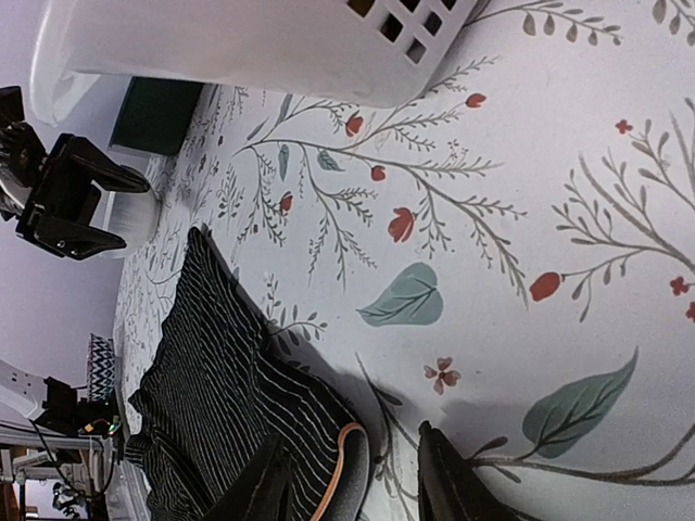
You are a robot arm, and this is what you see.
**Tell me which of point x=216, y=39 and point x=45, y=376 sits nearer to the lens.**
point x=216, y=39

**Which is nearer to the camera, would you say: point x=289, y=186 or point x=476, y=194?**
point x=476, y=194

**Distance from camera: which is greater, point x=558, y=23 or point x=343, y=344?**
point x=343, y=344

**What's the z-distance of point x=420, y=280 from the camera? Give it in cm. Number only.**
11.0

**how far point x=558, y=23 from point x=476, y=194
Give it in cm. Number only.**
6.1

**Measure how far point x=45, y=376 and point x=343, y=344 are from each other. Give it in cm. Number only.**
88.2

